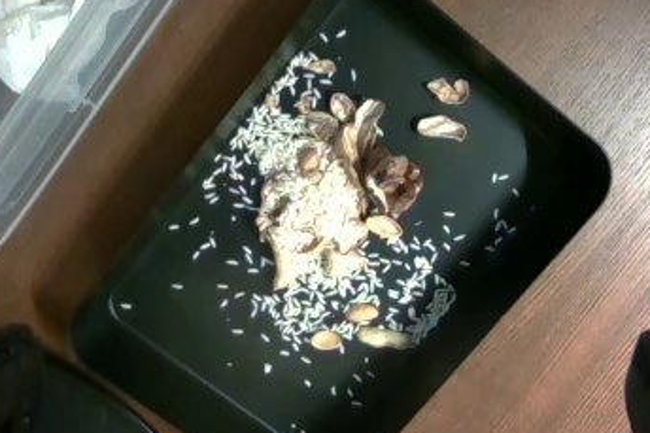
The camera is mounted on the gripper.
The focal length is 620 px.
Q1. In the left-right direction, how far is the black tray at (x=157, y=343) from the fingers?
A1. Left by 0.109 m.

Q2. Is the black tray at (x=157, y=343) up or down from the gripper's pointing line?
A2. Down.

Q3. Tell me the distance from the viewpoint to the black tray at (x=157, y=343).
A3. 0.378 m.

